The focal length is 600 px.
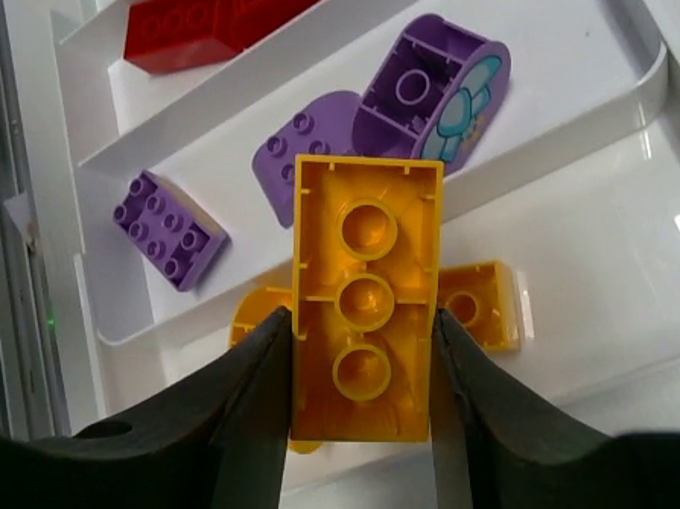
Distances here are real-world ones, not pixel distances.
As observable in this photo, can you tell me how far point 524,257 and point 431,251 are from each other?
10.9 centimetres

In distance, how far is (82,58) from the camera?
1.164ft

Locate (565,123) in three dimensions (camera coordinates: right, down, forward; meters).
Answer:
(0.075, -0.044, 0.193)

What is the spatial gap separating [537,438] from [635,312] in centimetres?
15.6

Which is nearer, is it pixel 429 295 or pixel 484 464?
pixel 484 464

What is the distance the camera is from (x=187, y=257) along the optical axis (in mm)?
292

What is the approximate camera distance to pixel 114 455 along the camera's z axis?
61 mm

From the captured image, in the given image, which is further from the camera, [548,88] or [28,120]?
[28,120]

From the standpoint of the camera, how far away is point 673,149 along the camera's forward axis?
205mm

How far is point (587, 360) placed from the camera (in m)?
0.21

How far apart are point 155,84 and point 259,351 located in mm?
275

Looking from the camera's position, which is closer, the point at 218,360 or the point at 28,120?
the point at 218,360

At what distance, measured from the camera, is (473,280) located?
0.712ft

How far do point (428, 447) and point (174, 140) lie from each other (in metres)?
0.20

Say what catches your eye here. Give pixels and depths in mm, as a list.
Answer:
- orange lego (364, 294): 134 mm

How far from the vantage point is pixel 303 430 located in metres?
0.14

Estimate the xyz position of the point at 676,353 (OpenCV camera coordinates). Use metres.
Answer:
(0.116, 0.034, 0.195)

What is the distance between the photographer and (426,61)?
21.7 centimetres
